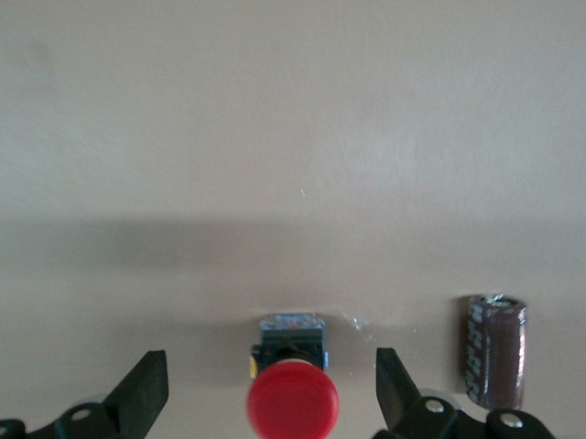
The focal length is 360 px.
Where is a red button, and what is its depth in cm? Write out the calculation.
Position in the image: (291, 404)
Opposite edges: (247, 400), (338, 400)
Apparent span = 338 − 247 = 91 px
Physical span ≈ 3.6 cm
Distance from the camera = focal length × physical span ÷ apparent span = 360 × 3.6 ÷ 91 = 14.2 cm
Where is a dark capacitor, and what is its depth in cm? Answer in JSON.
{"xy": [495, 342], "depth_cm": 19.4}
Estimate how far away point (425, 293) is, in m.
0.215
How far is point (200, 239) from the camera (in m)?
0.210
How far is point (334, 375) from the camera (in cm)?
21.8
